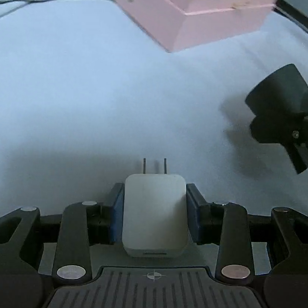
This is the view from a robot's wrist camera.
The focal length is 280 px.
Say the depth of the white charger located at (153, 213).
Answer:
approx. 133 mm
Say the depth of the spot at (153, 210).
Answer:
approx. 134 mm
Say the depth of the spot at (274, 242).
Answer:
approx. 84 mm
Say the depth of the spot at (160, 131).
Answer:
approx. 213 mm
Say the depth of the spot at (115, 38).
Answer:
approx. 267 mm
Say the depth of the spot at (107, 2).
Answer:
approx. 303 mm
